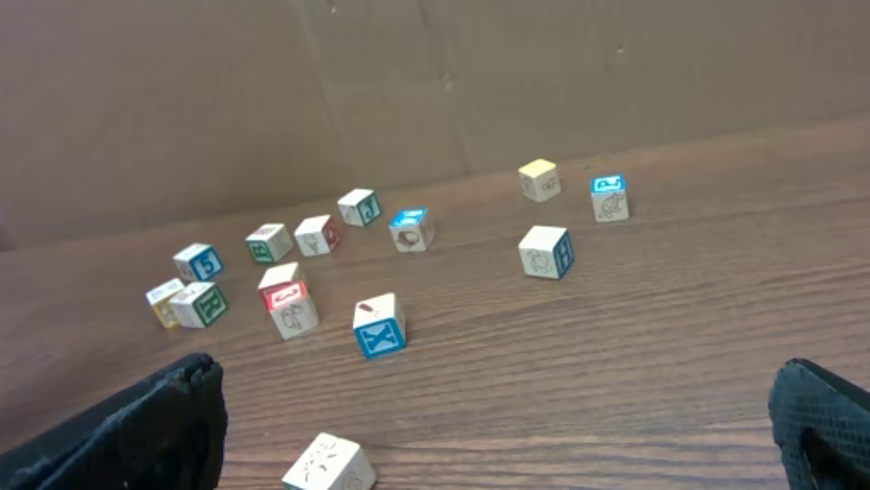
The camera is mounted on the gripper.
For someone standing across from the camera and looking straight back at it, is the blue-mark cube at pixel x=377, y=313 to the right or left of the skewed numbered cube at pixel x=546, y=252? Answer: right
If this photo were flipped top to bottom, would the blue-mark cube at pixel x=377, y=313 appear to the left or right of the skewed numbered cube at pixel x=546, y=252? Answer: left
